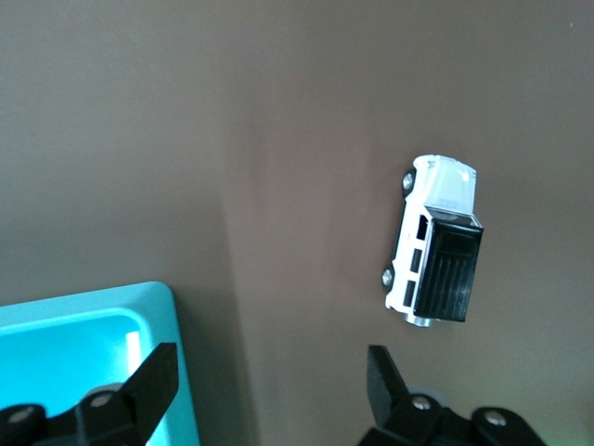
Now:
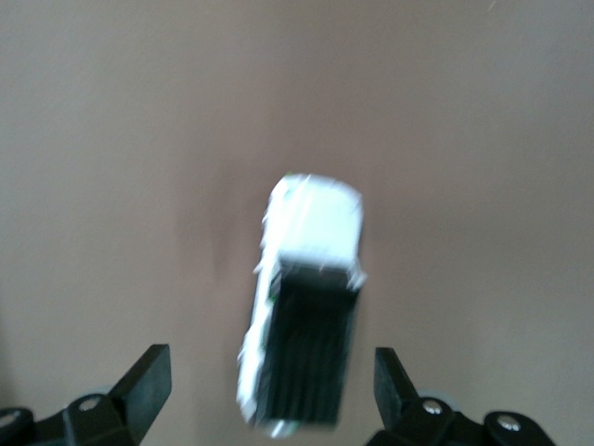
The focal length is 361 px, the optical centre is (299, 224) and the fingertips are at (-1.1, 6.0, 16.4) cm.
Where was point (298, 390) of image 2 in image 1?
[441, 297]
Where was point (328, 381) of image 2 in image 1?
[460, 292]
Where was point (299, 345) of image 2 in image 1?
[443, 266]
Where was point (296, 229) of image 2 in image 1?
[436, 190]
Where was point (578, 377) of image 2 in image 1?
out of view
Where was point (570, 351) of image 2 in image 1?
out of view
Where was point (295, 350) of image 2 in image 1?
[441, 270]
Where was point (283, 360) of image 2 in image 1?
[433, 275]
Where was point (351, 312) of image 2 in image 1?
[477, 247]
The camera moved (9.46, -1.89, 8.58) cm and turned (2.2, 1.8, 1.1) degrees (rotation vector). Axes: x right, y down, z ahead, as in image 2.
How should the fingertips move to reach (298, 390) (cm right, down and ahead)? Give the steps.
Same point in image 1: (441, 297)
Lens distortion: small
Without the rotation = (441, 297) rotated by (-2.2, -1.8, -1.1) degrees = (431, 308)
Shift in x = 431 - 298 = 133 px
Pixels from centre = 431 - 299 = 132 px
Depth = (focal length · move right - pixels from centre · move ahead) / shift = (361 · 9.46 - 132 · 8.58) / 133 = (3415.06 - 1132.56) / 133 = 2282.5 / 133 = 17.2 cm
Right of the camera = (x - centre x) · depth / focal length = (298 - 299) · 17.2 / 361 = 0.0 cm
Down from the camera = (y - centre y) · depth / focal length = (390 - 224) · 17.2 / 361 = 7.9 cm
From the fingertips = (right, down, depth) - fingertips = (0.0, 7.9, 17.2) - (-1.1, 6.0, 16.4) = (1.1, 1.9, 0.8) cm
Between the fingers? no
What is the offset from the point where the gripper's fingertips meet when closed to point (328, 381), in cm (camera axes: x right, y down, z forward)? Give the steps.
Same point in image 1: (460, 292)
Lens distortion: small
Without the rotation = (460, 292) rotated by (-2.2, -1.8, -1.1) degrees = (449, 302)
Shift in x = 449 - 328 = 121 px
Pixels from centre = 449 - 299 = 150 px
Depth = (focal length · move right - pixels from centre · move ahead) / shift = (361 · 9.46 - 150 · 8.58) / 121 = (3415.06 - 1287) / 121 = 2128.06 / 121 = 17.6 cm
Right of the camera = (x - centre x) · depth / focal length = (328 - 299) · 17.6 / 361 = 1.4 cm
Down from the camera = (y - centre y) · depth / focal length = (381 - 224) · 17.6 / 361 = 7.7 cm
From the fingertips = (right, down, depth) - fingertips = (1.4, 7.7, 17.6) - (-1.1, 6.0, 16.4) = (2.5, 1.7, 1.2) cm
Between the fingers? no
